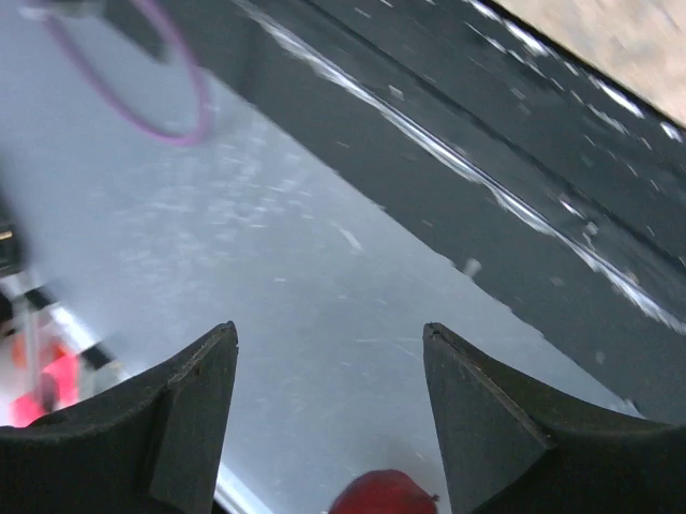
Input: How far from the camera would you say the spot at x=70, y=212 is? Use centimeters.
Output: About 44.8 cm.
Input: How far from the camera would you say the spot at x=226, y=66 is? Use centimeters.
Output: About 28.0 cm.
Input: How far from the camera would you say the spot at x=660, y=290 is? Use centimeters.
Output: About 20.8 cm.
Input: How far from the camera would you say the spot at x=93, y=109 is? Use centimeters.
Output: About 36.1 cm.
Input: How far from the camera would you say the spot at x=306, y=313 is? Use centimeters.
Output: About 33.7 cm.
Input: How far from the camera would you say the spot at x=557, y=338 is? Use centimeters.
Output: About 24.3 cm.
